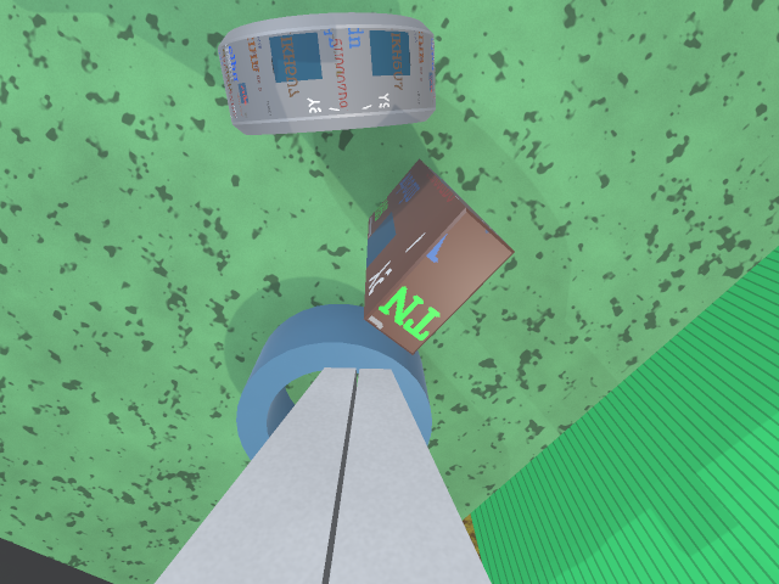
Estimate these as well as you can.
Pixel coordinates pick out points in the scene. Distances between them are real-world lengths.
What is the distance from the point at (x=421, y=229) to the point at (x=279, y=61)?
approx. 2.8in

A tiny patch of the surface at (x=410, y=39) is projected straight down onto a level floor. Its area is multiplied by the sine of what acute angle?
approx. 43 degrees

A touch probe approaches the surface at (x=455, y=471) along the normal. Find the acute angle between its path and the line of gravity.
approx. 0 degrees

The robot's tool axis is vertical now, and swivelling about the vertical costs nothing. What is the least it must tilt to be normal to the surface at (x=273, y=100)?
approx. 25 degrees

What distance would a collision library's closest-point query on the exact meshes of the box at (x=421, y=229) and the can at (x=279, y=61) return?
approx. 0.8in

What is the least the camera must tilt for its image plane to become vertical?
approx. 67 degrees

